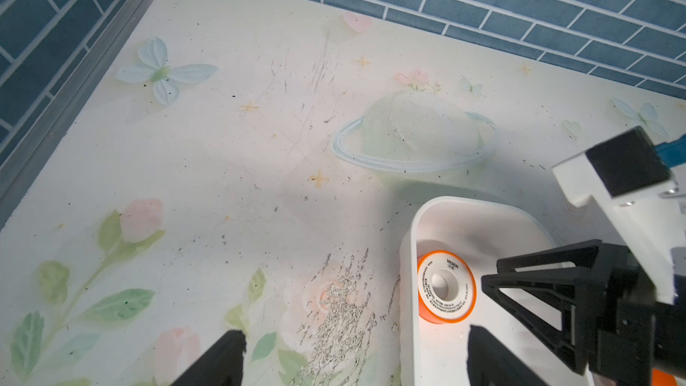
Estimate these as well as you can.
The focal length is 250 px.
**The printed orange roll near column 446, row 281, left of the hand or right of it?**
Hmm, right.

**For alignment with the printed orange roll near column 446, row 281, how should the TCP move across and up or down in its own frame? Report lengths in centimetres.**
Move 10.1 centimetres right and 12.4 centimetres down.

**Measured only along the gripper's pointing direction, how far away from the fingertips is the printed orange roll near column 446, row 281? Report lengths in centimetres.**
Estimated 14.2 centimetres.

